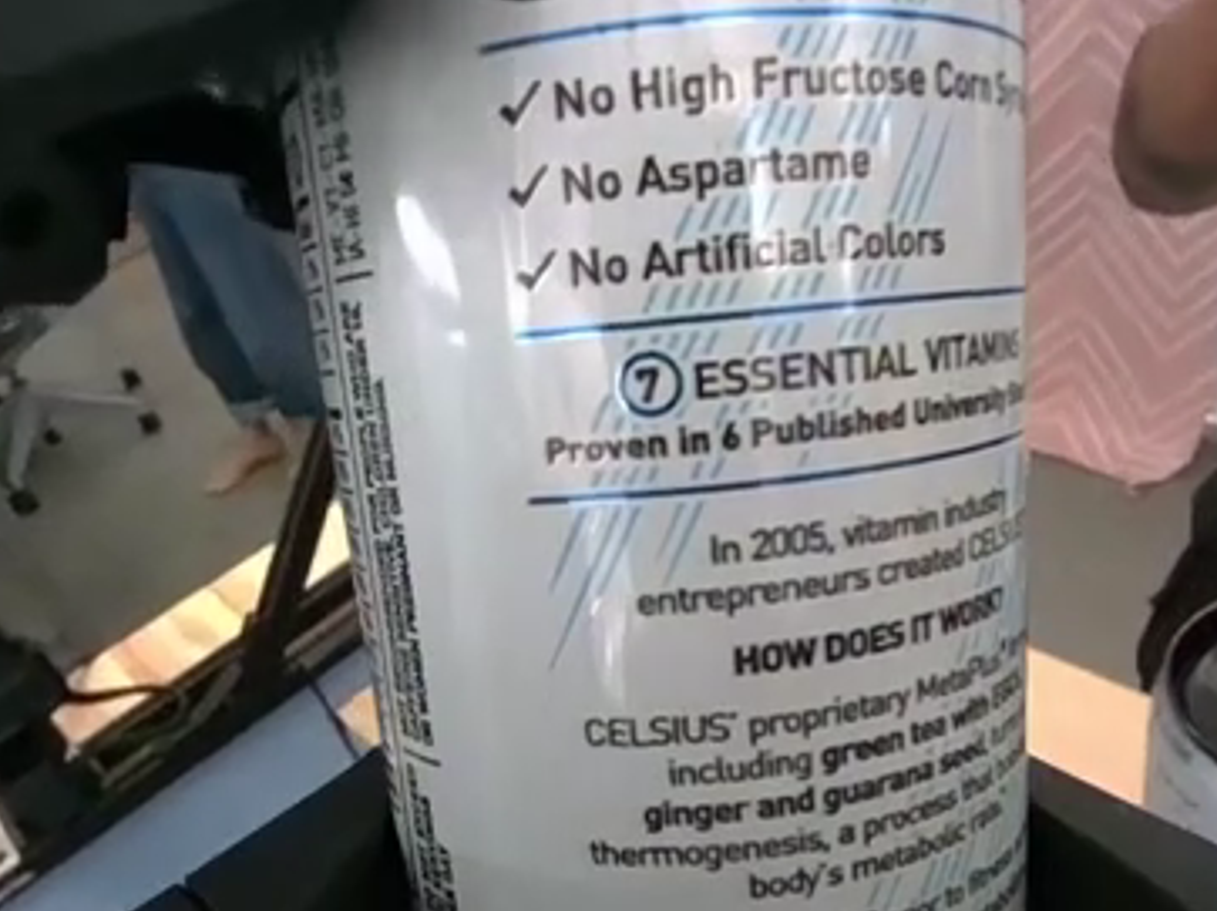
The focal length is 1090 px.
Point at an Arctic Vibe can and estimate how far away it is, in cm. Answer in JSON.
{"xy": [657, 200], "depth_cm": 6.6}
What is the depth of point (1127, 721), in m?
0.436
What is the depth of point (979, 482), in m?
0.076
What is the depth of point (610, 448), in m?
0.069
